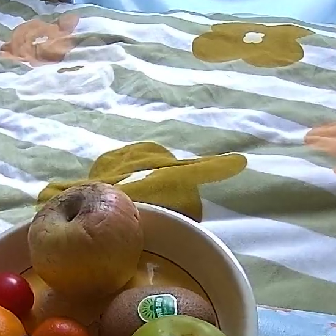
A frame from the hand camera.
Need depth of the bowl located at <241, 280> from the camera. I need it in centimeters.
In camera coordinates, the bowl located at <241, 280> has a depth of 25.3 centimeters.
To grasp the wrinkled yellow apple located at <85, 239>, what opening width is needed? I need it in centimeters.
To fit around the wrinkled yellow apple located at <85, 239>, the fingers should spread 6.9 centimeters.
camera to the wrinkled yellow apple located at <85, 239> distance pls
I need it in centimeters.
The wrinkled yellow apple located at <85, 239> has a depth from the camera of 25.0 centimeters.
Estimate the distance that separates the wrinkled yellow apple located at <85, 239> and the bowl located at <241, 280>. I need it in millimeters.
The actual distance between the wrinkled yellow apple located at <85, 239> and the bowl located at <241, 280> is close to 90 millimeters.
